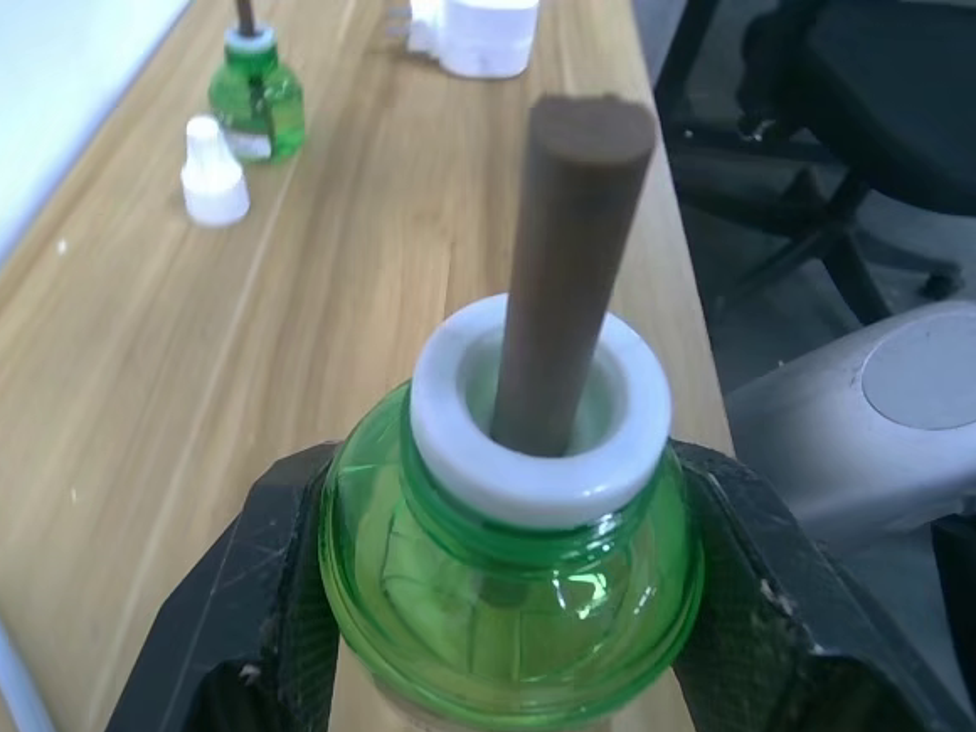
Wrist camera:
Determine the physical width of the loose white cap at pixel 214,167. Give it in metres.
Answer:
about 0.022m
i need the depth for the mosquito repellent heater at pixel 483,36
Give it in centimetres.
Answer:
about 32.4cm
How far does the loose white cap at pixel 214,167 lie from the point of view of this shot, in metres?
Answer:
about 0.241m
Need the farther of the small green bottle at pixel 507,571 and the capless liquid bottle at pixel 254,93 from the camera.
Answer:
the capless liquid bottle
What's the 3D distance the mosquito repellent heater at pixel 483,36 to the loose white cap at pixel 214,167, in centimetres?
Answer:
about 16.3cm
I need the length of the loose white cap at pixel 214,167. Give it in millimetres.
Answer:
about 40mm
